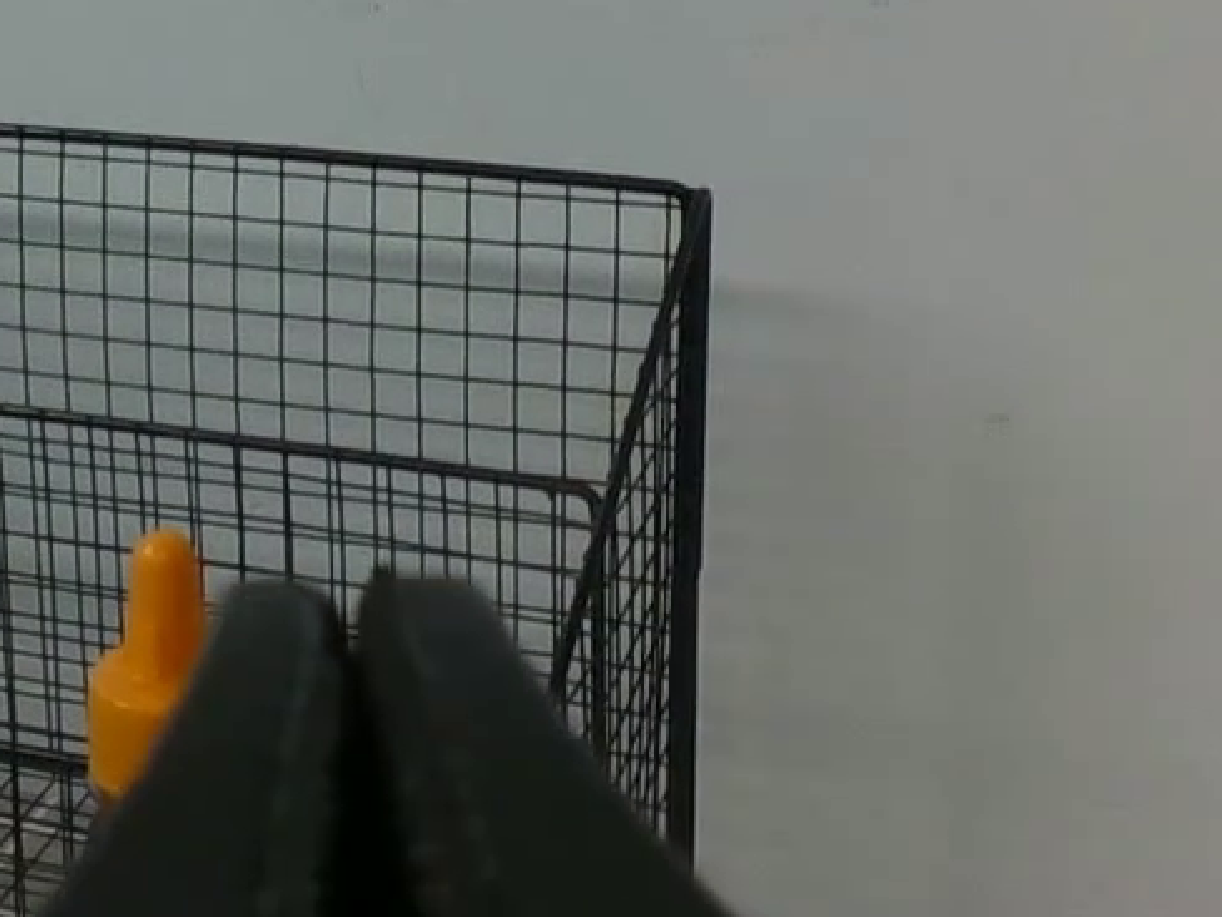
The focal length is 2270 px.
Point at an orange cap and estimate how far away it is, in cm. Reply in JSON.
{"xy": [121, 685], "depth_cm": 40.5}
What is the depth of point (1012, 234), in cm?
60.0
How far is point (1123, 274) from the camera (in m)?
0.59
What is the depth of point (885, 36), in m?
0.60
